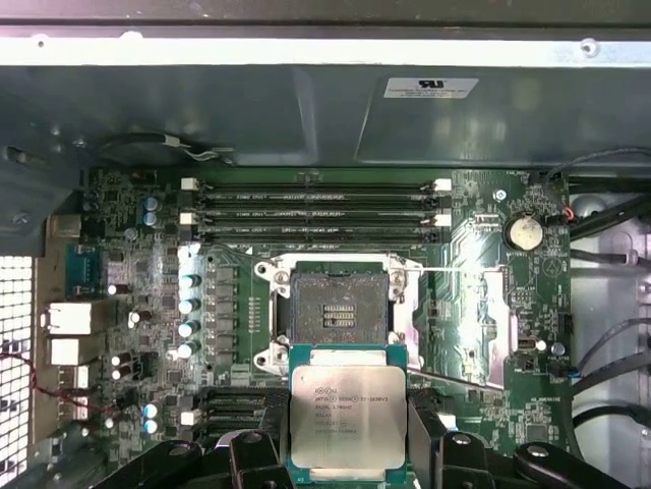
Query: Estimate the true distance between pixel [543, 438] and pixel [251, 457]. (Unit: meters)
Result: 0.22
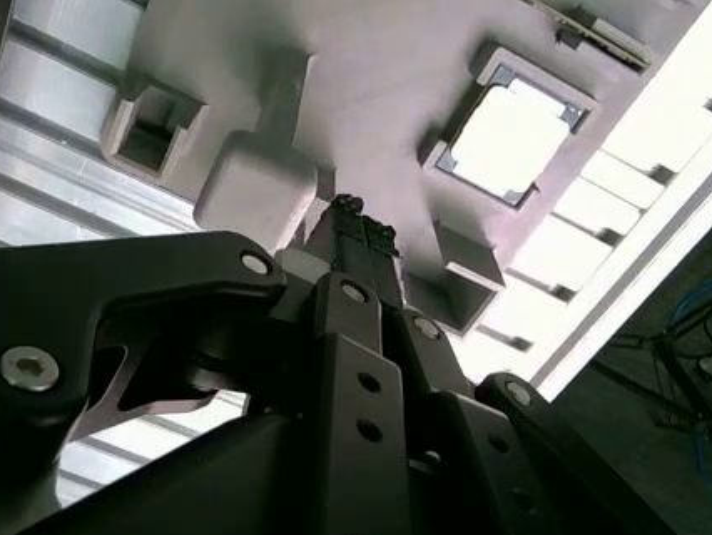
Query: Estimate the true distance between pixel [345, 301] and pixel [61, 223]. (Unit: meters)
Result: 0.28
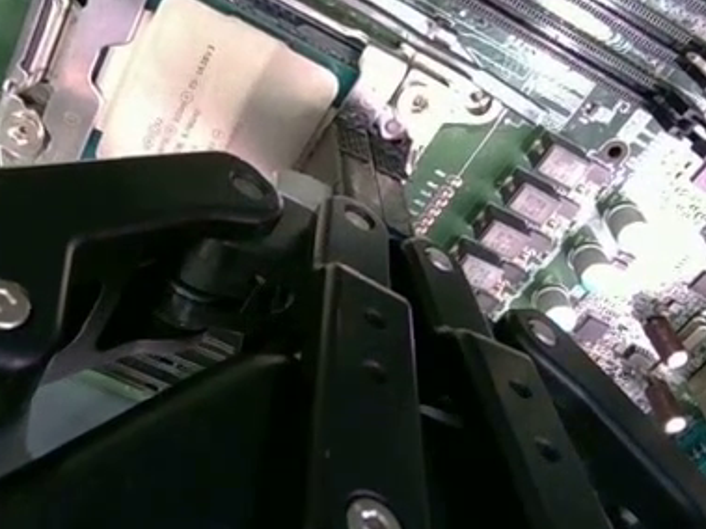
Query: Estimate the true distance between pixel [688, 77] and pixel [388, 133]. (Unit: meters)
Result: 0.06
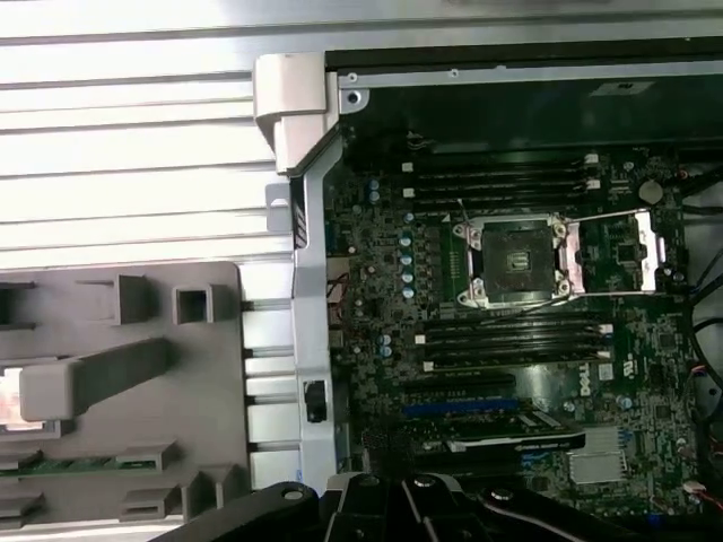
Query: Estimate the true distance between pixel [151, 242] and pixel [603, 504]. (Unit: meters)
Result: 0.44
